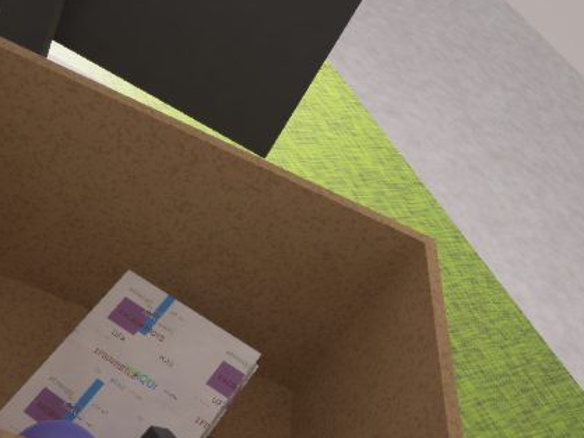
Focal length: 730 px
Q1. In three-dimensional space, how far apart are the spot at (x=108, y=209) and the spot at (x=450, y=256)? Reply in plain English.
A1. That's roughly 58.5 cm.

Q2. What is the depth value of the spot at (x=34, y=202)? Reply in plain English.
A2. 58.0 cm, roughly.

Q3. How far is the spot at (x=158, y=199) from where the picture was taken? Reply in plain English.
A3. That's 57.3 cm.

